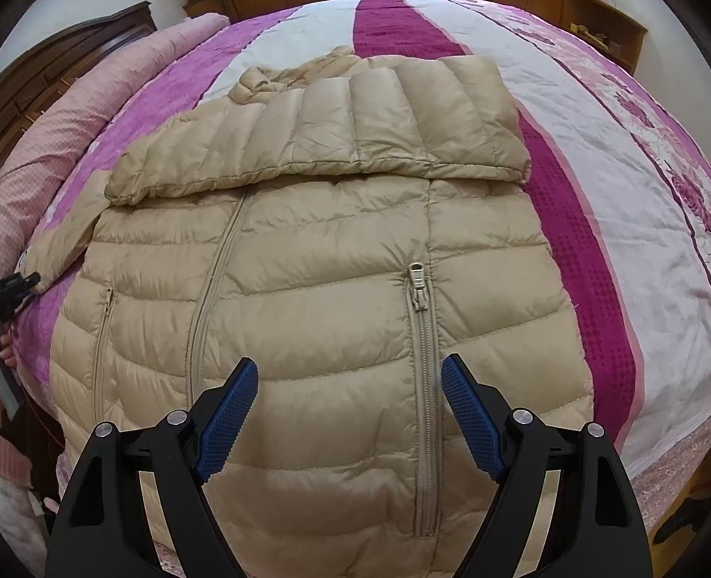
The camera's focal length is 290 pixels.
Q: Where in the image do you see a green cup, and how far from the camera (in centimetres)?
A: Not visible
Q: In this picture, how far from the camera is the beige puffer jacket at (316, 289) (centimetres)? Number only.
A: 14.8
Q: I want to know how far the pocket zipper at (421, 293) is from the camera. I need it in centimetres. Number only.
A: 14.3
